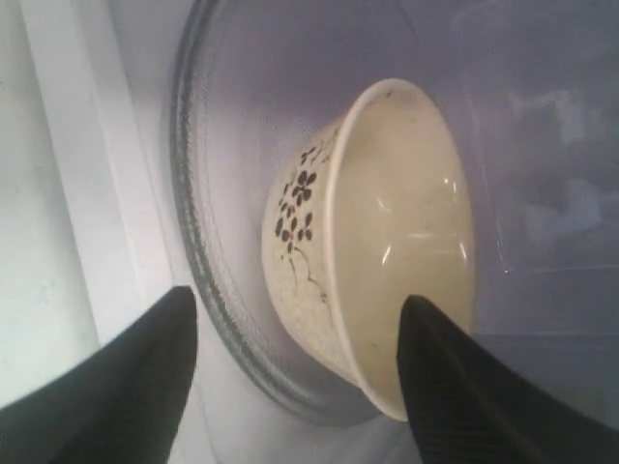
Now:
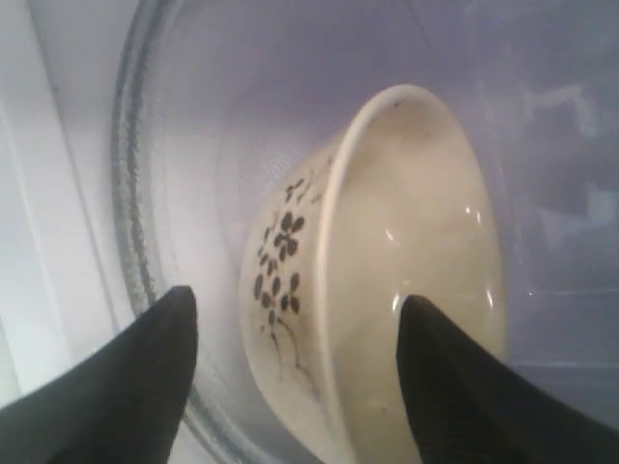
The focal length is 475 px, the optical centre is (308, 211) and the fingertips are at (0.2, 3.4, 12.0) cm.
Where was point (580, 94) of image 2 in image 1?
[568, 98]
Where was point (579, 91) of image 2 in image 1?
[567, 95]
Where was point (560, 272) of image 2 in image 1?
[536, 253]
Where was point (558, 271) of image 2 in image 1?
[535, 252]
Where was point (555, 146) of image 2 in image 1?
[538, 144]
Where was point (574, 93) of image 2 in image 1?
[561, 97]
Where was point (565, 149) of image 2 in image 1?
[546, 146]
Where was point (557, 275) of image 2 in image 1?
[534, 256]
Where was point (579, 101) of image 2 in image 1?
[564, 105]
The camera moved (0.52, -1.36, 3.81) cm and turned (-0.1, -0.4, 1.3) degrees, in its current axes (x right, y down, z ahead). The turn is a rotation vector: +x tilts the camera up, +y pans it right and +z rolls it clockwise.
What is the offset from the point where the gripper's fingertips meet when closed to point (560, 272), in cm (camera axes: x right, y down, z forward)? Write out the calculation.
Same point in image 1: (536, 253)
Lens distortion: small
With the camera's turn undone = (536, 253) rotated by (0.1, 0.4, -1.3) degrees = (541, 247)
Shift in y = 247 − 272 = -25 px
Pixels from centre = 247 − 211 = 36 px
Depth = (focal length × move down − pixels from centre × move ahead) ÷ shift = (475 × (-1.36) − 36 × 3.81) ÷ (-25) = (-646 − 137.16) ÷ (-25) = -783.16 ÷ (-25) = 31.3 cm
Right of the camera ≈ 16.4 cm
Down from the camera ≈ 4.0 cm
Offset = (right, down, depth) − fingertips = (16.4, 4.0, 31.3) − (0.2, 3.4, 12.0) = (16.2, 0.6, 19.3) cm
If I closed now, would that point be between the fingertips? no
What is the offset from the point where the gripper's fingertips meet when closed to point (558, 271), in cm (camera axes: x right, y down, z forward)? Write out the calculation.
Same point in image 1: (535, 252)
Lens distortion: small
With the camera's turn undone = (535, 252) rotated by (0.1, 0.4, -1.3) degrees = (540, 246)
Shift in y = 246 − 271 = -25 px
Pixels from centre = 246 − 211 = 35 px
Depth = (focal length × move down − pixels from centre × move ahead) ÷ shift = (475 × (-1.36) − 35 × 3.81) ÷ (-25) = (-646 − 133.35) ÷ (-25) = -779.35 ÷ (-25) = 31.2 cm
Right of the camera ≈ 16.2 cm
Down from the camera ≈ 3.9 cm
Offset = (right, down, depth) − fingertips = (16.2, 3.9, 31.2) − (0.2, 3.4, 12.0) = (16.0, 0.5, 19.2) cm
If I closed now, would that point be between the fingertips? no
